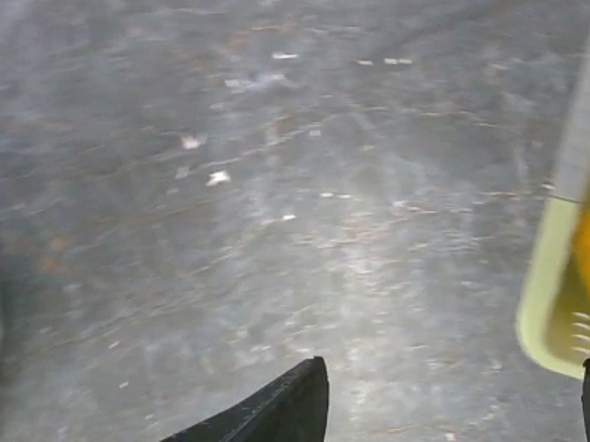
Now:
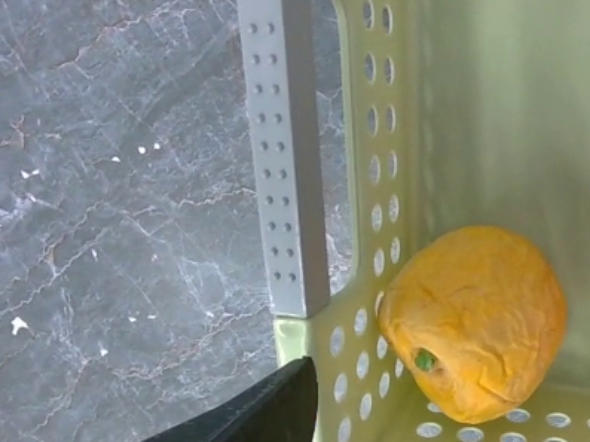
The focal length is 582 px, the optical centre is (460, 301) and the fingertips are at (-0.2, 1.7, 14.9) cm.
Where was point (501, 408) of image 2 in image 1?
out of view
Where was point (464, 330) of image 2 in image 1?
out of view
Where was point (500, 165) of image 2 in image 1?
out of view
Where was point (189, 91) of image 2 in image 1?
[448, 26]
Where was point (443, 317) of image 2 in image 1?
out of view
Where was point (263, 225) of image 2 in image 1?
[575, 128]
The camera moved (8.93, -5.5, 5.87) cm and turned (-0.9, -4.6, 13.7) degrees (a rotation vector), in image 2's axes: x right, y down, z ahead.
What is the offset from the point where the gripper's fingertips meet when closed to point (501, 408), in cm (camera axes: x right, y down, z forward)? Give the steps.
Match in image 1: out of view, so can't triangulate
Depth by eye ~ 17.4 cm
Right of the camera = (x - centre x) * depth / focal length = (501 - 460) * 17.4 / 582 = 1.2 cm
Down from the camera = (y - centre y) * depth / focal length = (408 - 301) * 17.4 / 582 = 3.2 cm
Offset = (right, down, depth) - fingertips = (1.2, 3.2, 17.4) - (-0.2, 1.7, 14.9) = (1.4, 1.5, 2.5) cm
Is that point where the fingertips would close? no
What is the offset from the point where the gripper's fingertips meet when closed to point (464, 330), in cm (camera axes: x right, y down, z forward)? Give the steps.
Match in image 1: out of view, so can't triangulate
Depth by eye ~ 16.5 cm
Right of the camera = (x - centre x) * depth / focal length = (464 - 460) * 16.5 / 582 = 0.1 cm
Down from the camera = (y - centre y) * depth / focal length = (330 - 301) * 16.5 / 582 = 0.8 cm
Offset = (right, down, depth) - fingertips = (0.1, 0.8, 16.5) - (-0.2, 1.7, 14.9) = (0.3, -0.9, 1.6) cm
Is that point where the fingertips would close? no
